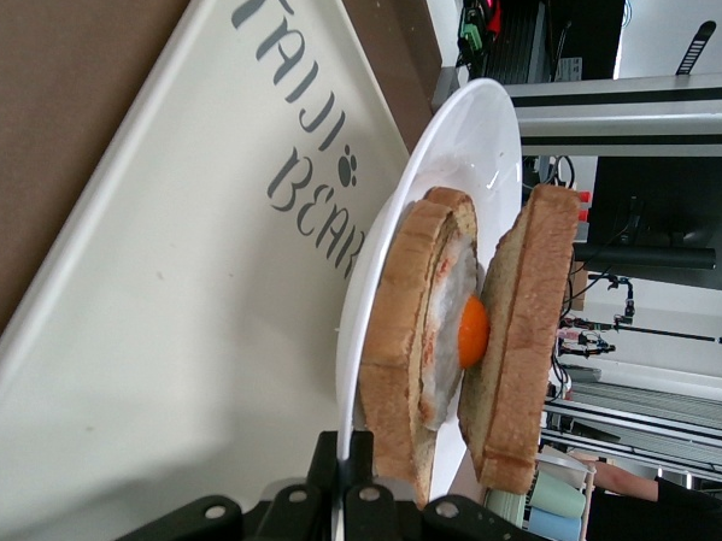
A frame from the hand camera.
fried egg (x, y)	473,331
camera proximity the spot at pixel 573,75 vs the spot at pixel 359,530	spot at pixel 359,530
the spot at pixel 479,37 range from camera (mm)	419
